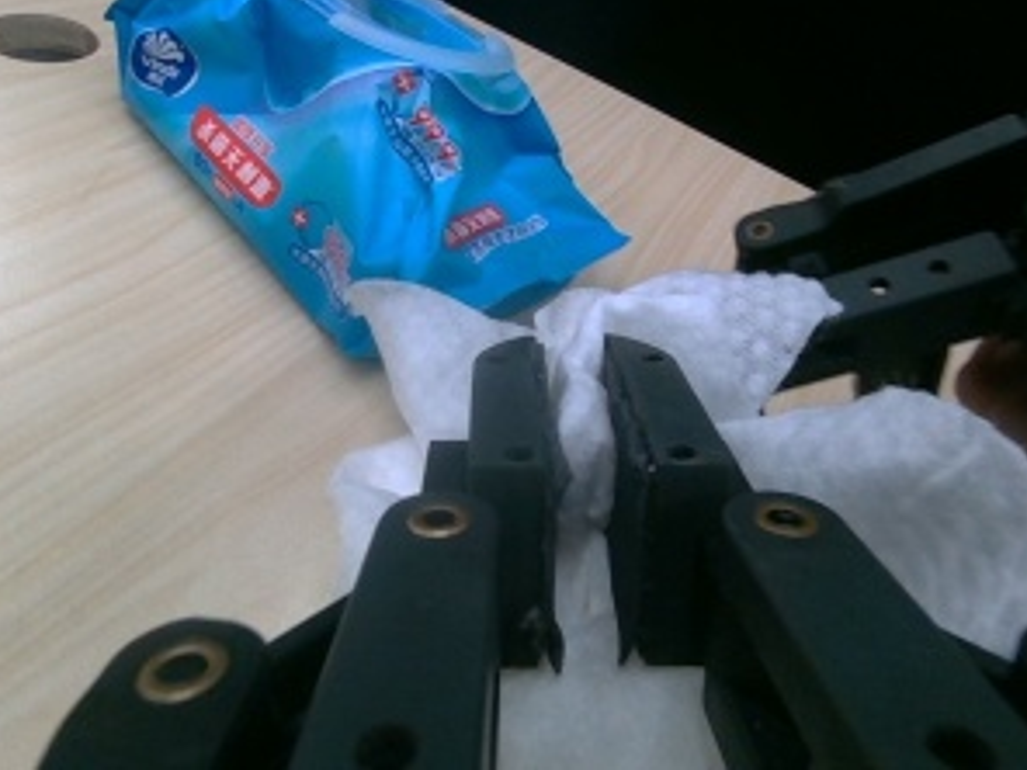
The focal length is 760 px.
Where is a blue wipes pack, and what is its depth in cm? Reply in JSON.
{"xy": [352, 130], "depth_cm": 24.1}
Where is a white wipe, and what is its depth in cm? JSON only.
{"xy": [664, 331], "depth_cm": 12.1}
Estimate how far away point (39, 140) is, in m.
0.295
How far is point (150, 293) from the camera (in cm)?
25.7
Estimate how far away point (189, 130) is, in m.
0.285
